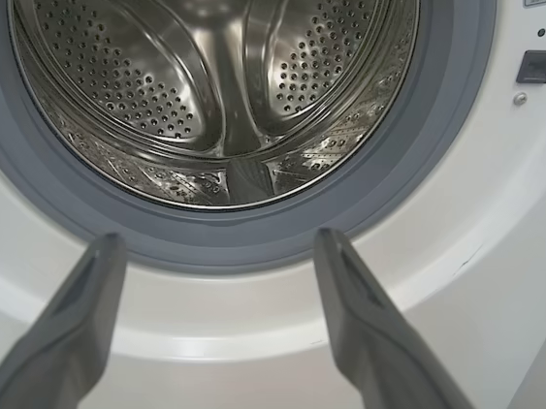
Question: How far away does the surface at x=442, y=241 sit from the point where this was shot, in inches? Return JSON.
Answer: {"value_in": 15.4}

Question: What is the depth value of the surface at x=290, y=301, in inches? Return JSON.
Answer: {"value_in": 16.3}

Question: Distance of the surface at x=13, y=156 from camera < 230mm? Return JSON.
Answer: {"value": false}

